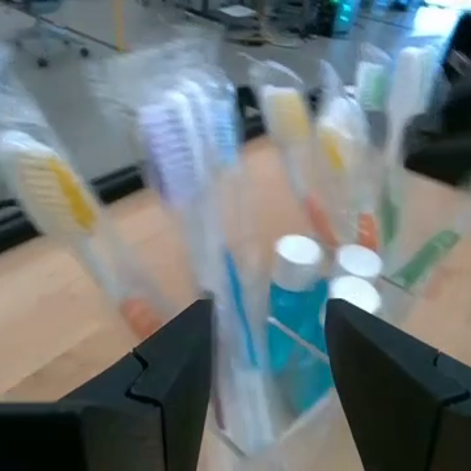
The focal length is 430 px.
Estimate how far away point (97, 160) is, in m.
2.108
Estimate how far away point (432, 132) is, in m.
0.223
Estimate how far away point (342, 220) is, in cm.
21.4
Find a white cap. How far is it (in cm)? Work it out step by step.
Pixel: (298, 257)
Endpoints: (294, 291), (300, 235)
Span in pixels = √((300 - 294)² + (291 - 235)²) = 56 px
True span ≈ 2.8 cm
Distance = focal length × true span / span in pixels = 430 × 2.8 / 56 = 21.5 cm
